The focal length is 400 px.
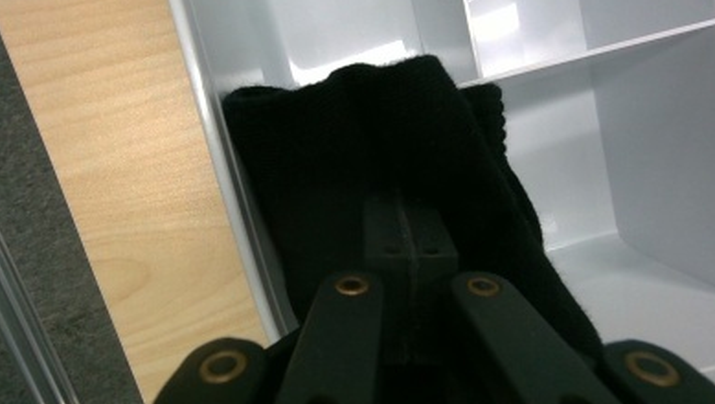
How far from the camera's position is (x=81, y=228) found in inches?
6.28

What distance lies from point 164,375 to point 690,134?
210 millimetres

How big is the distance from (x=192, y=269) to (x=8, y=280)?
91.0 centimetres

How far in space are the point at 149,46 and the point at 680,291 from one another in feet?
0.663

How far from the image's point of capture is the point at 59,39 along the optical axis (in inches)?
5.83

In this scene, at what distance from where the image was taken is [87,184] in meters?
0.157

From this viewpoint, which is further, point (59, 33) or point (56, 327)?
point (56, 327)

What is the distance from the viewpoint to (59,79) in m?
0.150

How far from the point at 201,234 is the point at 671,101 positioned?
0.553ft

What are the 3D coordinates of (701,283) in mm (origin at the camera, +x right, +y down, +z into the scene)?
(108, 26, 125)

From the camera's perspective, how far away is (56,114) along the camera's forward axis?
0.500ft

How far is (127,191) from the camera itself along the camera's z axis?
0.517 ft

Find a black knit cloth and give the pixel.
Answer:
(353, 142)

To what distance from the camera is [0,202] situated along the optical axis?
782 mm

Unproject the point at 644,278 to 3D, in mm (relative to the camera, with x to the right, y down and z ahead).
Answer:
(100, 26, 138)

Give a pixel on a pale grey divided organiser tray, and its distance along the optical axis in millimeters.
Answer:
(611, 114), 147 millimeters

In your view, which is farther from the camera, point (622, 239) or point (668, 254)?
point (622, 239)

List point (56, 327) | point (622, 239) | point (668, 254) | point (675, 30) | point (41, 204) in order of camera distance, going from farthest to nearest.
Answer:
point (56, 327)
point (41, 204)
point (622, 239)
point (668, 254)
point (675, 30)

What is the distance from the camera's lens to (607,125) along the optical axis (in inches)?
5.97
